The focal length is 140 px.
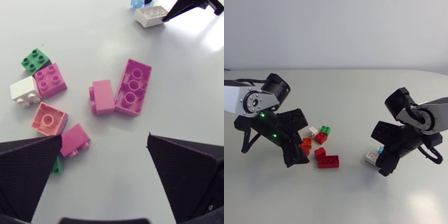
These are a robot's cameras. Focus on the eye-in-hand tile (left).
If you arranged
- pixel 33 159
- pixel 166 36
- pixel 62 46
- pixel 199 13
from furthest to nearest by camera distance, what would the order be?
1. pixel 199 13
2. pixel 166 36
3. pixel 62 46
4. pixel 33 159

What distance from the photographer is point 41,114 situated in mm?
145

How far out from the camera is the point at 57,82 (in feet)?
0.491

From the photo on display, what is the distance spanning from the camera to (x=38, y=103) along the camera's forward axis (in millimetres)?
163

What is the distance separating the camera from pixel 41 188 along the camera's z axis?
7.5 centimetres

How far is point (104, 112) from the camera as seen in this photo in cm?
15.4

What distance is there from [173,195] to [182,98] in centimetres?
15.1

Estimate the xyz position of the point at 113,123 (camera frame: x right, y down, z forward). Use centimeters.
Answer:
(0.2, 1.4, 16.9)

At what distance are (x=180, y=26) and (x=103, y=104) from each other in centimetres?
23.0

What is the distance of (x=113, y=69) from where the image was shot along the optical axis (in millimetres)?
183

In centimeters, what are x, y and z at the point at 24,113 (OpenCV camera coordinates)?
(-11.4, 0.3, 15.9)

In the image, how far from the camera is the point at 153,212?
0.494 feet

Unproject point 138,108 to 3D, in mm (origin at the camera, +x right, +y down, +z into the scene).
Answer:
(30, -4, 156)

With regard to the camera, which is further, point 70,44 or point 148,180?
point 70,44

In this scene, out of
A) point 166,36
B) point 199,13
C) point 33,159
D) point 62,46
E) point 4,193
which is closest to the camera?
point 4,193

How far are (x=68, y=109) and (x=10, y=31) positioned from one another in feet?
0.649

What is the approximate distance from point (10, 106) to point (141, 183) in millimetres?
200

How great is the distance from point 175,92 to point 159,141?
121 millimetres

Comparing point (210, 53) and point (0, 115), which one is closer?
point (0, 115)

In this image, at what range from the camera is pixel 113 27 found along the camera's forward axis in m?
0.199

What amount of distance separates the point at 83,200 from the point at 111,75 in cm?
16.3

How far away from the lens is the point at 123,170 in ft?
0.522

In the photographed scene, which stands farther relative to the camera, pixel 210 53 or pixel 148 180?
pixel 210 53
